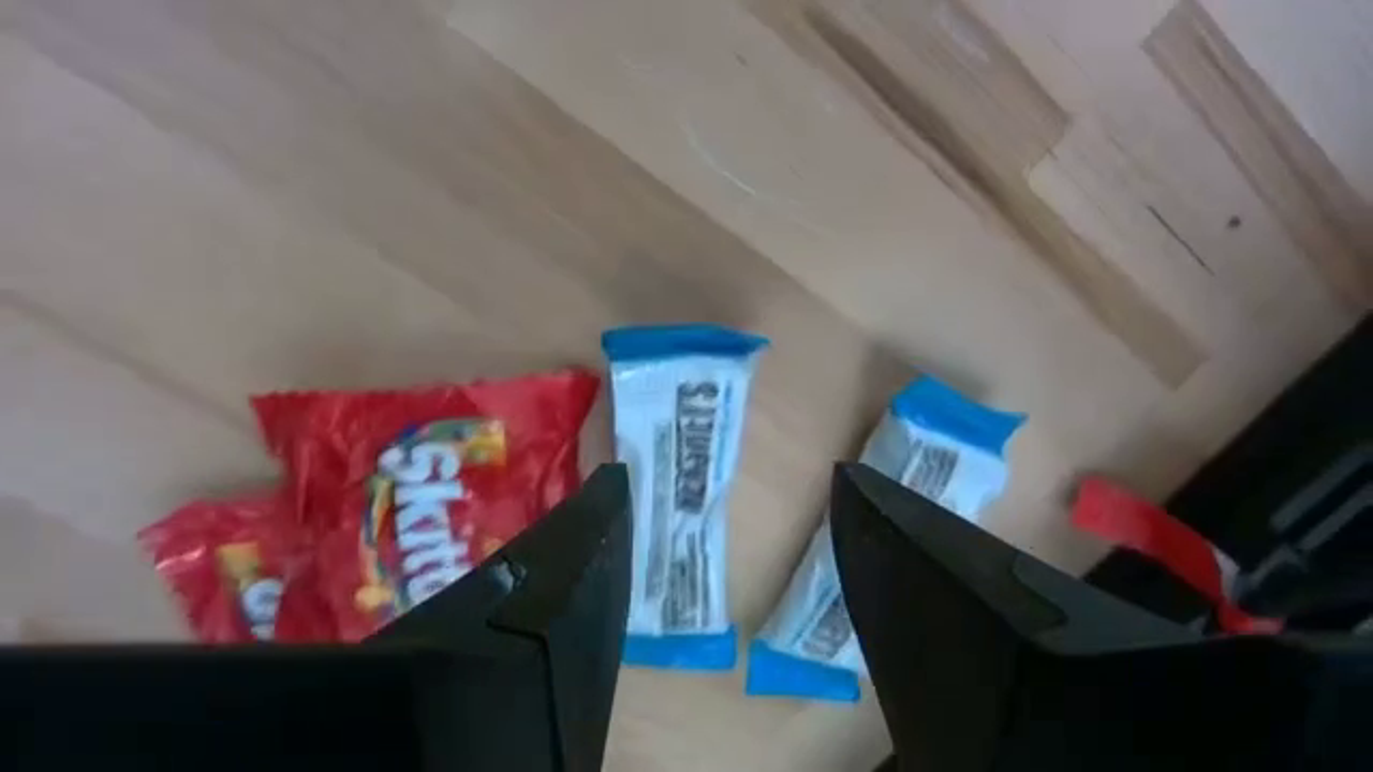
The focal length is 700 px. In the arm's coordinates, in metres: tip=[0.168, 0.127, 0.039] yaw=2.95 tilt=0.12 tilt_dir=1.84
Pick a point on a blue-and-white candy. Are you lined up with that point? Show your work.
Blue-and-white candy: at (678, 498)
Spot straight below the gripper: (725, 387)
Offset right in the picture ≈ -0.010 m
Offset up in the picture ≈ -0.026 m
Picture right, in the arm's axes = (cos(yaw), sin(yaw)) = (cos(2.95), sin(2.95)) = (-0.982, 0.190)
Picture up, in the arm's axes = (-sin(yaw), cos(yaw)) = (-0.190, -0.982)
Move = offset right × picture right + offset up × picture up = -0.010 × (-0.982, 0.190) + (-0.026) × (-0.190, -0.982) = (0.015, 0.024) m
Target = tip + move = (0.168, 0.127) + (0.015, 0.024) = (0.183, 0.151) m
Length of the move = √(0.015² + 0.024²) = 0.028 m
Lined up (within 0.02 m)? 0.028 ≥ 0.02, so no
